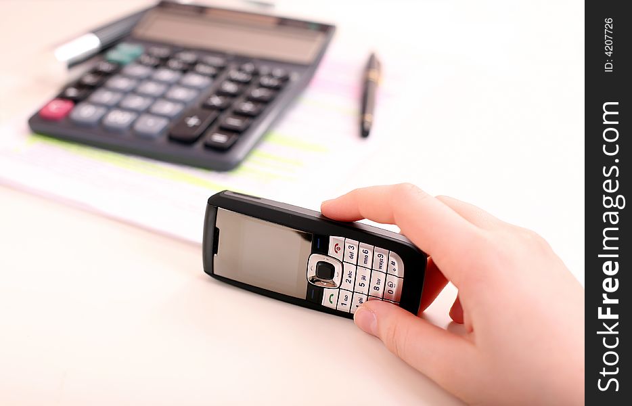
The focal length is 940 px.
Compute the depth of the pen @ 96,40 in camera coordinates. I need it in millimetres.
Roughly 659 millimetres.
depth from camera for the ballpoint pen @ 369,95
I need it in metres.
The depth is 0.620 metres.
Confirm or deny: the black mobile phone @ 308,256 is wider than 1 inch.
yes
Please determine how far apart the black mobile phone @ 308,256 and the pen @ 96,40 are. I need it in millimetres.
approx 280 millimetres
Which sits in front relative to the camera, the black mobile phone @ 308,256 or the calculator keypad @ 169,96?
Looks like the black mobile phone.
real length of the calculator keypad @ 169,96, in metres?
Probably 0.139 metres.
